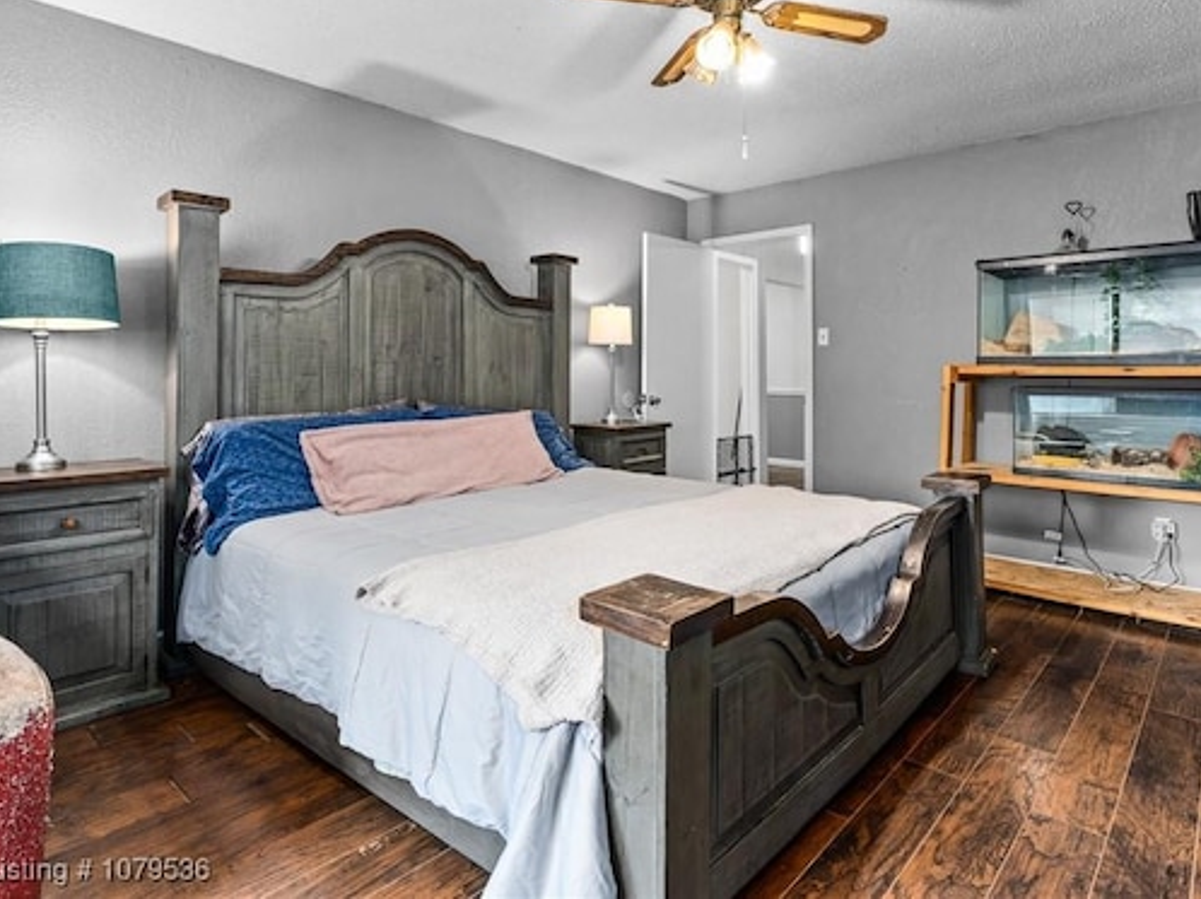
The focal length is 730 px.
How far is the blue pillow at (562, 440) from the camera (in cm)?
358.8
